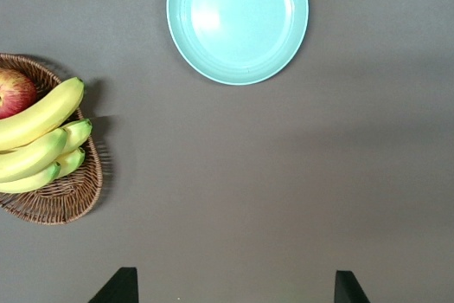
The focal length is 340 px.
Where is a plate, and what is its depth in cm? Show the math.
Pixel: (239, 3)
Endpoints: (167, 18), (307, 18)
Span in pixels = 307 - 167 = 140 px
Real span ≈ 19.9 cm
Depth = focal length * real span / span in pixels = 340 * 19.9 / 140 = 48.3 cm
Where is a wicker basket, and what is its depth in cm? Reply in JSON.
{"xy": [60, 203], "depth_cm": 57.3}
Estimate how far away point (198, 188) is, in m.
0.583
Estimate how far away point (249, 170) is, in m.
0.573
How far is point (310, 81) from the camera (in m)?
0.525
